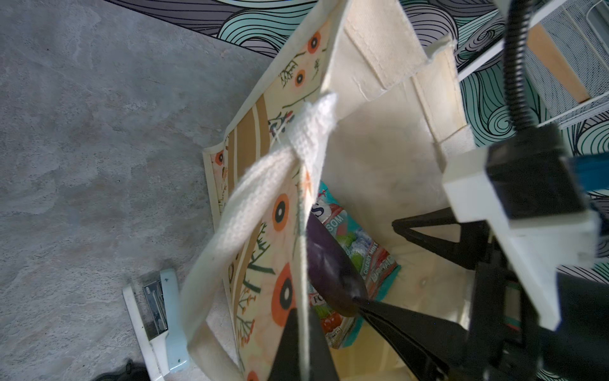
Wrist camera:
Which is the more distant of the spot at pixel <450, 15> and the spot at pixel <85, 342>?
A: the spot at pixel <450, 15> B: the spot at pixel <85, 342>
A
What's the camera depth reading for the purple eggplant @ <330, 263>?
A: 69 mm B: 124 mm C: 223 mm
C
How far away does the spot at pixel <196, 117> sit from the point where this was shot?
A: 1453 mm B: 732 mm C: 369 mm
C
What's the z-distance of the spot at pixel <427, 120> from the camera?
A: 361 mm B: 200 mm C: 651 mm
B
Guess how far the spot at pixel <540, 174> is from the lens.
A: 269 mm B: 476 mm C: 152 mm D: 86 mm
D
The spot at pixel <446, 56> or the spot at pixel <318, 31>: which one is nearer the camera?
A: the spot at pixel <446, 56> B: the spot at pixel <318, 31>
B
